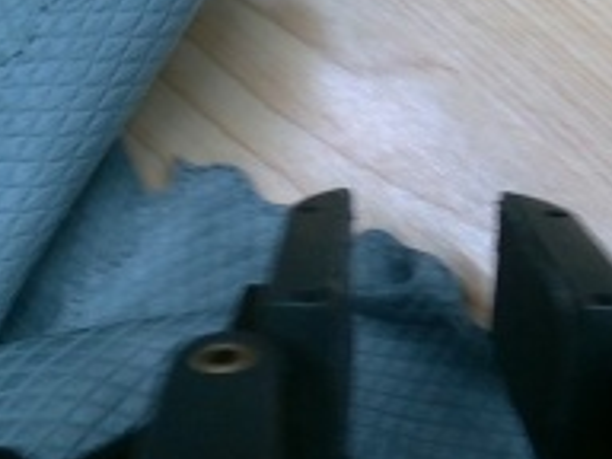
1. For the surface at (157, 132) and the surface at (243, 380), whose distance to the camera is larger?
The surface at (157, 132)
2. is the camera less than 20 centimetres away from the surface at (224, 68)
Yes
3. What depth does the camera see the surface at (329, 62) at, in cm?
12.7 centimetres
